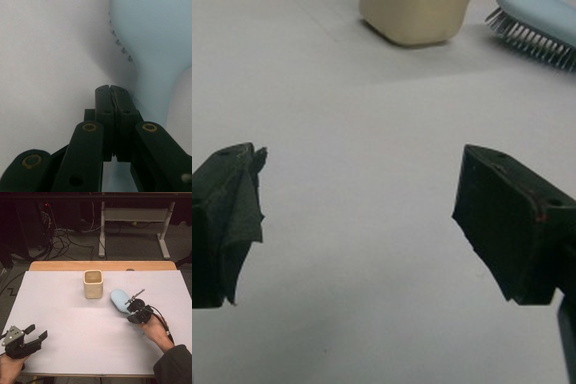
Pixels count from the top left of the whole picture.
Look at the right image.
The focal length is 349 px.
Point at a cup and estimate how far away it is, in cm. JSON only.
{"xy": [413, 18], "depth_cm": 28.9}
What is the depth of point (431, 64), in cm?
30.0
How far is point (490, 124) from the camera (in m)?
0.25
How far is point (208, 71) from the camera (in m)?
0.24
